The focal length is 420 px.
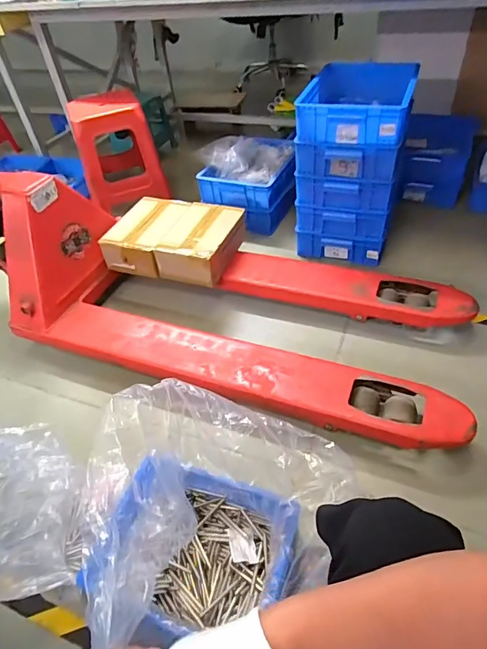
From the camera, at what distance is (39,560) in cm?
79.7

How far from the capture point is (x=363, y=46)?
1990 mm

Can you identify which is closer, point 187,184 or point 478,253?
point 478,253

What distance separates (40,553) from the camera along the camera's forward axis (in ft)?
2.650

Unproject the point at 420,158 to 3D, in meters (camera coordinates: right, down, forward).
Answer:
(0.674, -0.630, 1.583)

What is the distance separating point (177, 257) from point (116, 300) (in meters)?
0.298

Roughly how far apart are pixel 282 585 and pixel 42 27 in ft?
6.911

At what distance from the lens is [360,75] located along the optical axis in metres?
1.347

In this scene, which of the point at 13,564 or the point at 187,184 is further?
the point at 187,184

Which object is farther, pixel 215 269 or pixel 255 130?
pixel 255 130

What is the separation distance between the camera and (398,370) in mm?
1186

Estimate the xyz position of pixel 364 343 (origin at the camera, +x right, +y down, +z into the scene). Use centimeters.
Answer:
(34.5, 5.5, 118.5)

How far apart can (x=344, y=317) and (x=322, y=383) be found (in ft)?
1.045

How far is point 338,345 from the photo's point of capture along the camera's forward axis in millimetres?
1194

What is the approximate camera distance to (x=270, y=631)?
1.015 feet

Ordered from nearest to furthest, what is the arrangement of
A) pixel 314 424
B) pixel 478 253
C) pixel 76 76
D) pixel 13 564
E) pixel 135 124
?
pixel 13 564 < pixel 314 424 < pixel 478 253 < pixel 135 124 < pixel 76 76

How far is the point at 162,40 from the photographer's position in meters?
2.375

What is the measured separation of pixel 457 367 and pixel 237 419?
730 millimetres

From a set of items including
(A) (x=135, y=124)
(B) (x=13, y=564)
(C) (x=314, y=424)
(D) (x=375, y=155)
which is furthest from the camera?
(A) (x=135, y=124)

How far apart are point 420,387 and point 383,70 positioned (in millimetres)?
1009

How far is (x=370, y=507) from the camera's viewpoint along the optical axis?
454 mm

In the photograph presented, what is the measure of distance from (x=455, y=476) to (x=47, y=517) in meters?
0.877

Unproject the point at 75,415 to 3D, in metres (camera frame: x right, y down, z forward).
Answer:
(-0.439, 0.238, 1.090)
